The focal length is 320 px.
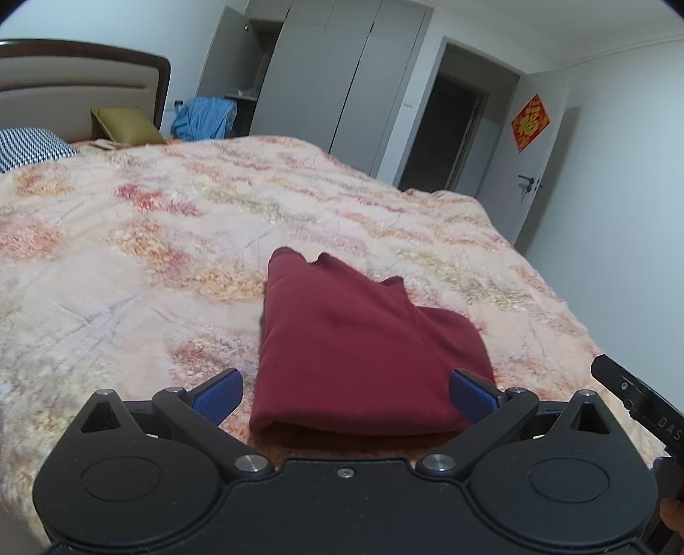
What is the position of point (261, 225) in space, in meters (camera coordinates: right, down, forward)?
(-0.160, -0.134, 0.602)

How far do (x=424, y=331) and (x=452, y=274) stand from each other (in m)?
0.35

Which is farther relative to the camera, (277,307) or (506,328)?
(506,328)

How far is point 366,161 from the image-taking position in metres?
2.80

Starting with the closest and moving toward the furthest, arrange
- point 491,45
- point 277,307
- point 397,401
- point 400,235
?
point 397,401
point 277,307
point 400,235
point 491,45

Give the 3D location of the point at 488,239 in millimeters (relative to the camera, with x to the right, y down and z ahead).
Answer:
(501, -189, 1015)

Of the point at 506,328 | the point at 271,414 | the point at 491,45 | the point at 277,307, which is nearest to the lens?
the point at 271,414

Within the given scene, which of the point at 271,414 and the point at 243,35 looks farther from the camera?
the point at 243,35

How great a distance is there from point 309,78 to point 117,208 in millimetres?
2715

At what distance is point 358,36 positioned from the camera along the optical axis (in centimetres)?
222.5

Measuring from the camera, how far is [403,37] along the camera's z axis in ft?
7.14

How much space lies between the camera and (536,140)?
1932 mm

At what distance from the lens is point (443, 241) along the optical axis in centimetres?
87.4

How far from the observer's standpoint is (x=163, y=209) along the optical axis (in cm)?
52.2

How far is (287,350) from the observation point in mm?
251

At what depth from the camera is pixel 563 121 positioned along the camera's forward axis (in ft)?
6.66

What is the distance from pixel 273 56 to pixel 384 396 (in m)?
3.25

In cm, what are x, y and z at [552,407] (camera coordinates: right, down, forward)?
(6.8, 3.7, 8.4)

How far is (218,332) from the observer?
307 mm

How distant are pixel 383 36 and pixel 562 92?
1643 millimetres

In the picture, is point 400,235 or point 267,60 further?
point 267,60

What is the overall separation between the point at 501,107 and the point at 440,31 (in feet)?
5.24

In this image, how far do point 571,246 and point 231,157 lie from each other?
222.0 cm
